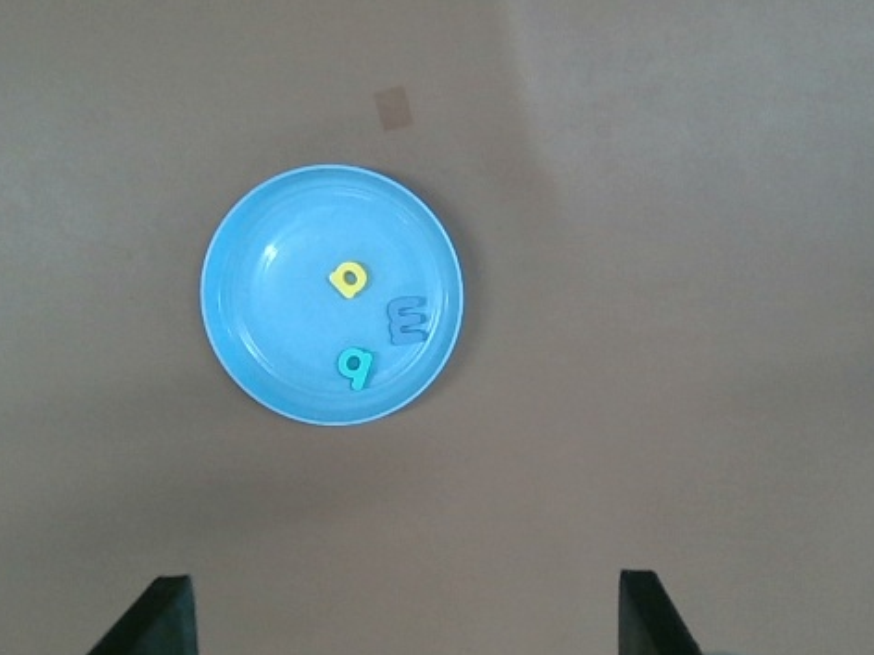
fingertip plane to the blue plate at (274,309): 40.0 centimetres
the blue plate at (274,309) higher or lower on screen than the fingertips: higher
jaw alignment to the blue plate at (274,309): 13.1 centimetres left; 3.1 centimetres up
